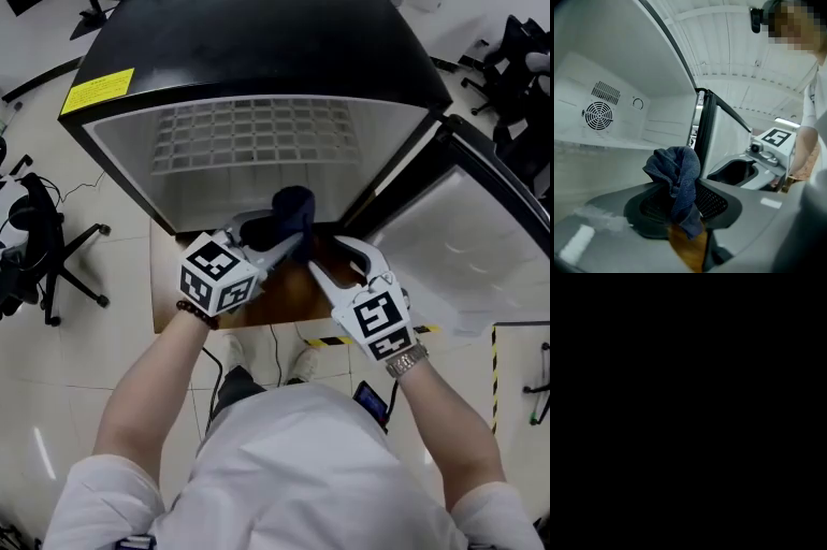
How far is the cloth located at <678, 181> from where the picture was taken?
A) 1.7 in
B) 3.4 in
B) 3.4 in
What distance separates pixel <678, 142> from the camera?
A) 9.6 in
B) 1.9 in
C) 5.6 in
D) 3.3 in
A) 9.6 in
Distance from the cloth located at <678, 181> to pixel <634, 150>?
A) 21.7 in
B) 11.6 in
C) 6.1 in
B) 11.6 in
